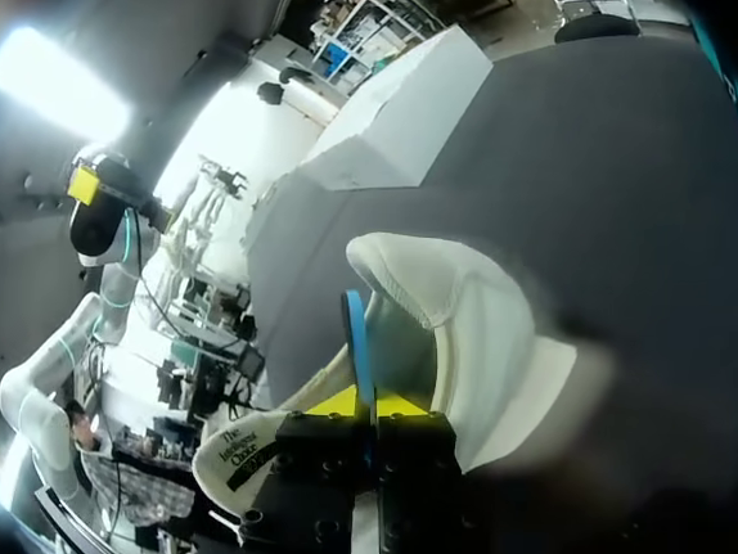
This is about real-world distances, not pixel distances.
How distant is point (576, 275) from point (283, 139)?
4.73 m

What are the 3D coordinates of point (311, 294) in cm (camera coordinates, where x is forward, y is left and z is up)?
(43.9, 9.4, -2.9)

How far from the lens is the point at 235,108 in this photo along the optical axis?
3.43 m

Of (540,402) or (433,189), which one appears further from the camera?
(433,189)

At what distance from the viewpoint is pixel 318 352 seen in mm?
339

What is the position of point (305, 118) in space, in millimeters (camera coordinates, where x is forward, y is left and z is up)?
(4011, 1088, 2721)

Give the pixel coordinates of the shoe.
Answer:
[482,348]

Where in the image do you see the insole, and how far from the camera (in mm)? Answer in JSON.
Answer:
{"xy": [358, 324], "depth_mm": 107}

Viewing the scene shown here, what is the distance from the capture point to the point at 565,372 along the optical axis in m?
0.11

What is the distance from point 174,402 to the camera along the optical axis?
7.919 ft

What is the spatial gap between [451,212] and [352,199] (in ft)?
0.90

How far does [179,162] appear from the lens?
10.750ft

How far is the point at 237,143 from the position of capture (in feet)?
11.91

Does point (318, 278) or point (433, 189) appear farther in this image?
point (318, 278)

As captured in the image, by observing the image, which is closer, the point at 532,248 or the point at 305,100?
the point at 532,248

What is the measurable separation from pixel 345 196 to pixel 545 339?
477 millimetres

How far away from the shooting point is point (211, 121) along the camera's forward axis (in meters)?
3.31

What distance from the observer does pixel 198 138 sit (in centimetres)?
330.7

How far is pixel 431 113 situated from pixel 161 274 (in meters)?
1.84
